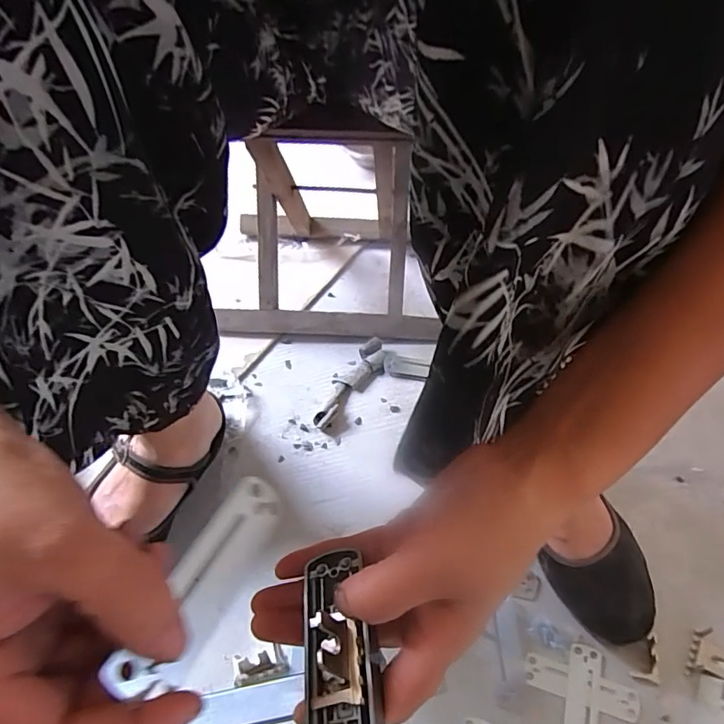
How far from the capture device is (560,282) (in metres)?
0.235

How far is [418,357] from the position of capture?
662 millimetres

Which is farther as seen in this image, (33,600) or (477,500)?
(477,500)

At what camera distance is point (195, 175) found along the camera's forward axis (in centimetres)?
27.7

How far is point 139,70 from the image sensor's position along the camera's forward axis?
0.230m

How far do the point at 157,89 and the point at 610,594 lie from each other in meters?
0.457

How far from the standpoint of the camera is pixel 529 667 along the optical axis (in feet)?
1.267

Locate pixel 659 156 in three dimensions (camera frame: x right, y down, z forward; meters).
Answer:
(0.111, -0.073, 0.196)

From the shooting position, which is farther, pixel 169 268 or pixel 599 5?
pixel 169 268

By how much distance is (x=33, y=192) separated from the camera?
220 millimetres

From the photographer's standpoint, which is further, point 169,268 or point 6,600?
point 169,268

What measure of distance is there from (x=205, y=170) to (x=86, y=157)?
0.064 metres

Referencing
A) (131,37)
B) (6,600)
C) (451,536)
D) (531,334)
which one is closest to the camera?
(6,600)

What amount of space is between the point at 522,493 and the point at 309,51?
0.381 metres

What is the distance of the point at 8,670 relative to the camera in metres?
0.139

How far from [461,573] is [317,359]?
1.614 ft

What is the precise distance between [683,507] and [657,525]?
0.142 ft

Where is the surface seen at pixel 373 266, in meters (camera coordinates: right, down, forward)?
(0.022, -0.134, 0.804)

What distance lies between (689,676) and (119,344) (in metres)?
0.508

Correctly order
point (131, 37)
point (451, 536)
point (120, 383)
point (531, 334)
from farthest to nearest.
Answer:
point (120, 383)
point (531, 334)
point (131, 37)
point (451, 536)

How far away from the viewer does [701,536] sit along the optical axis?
1.521 ft

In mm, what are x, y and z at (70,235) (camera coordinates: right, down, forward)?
(-126, -51, 241)

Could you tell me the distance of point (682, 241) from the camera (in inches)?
9.15
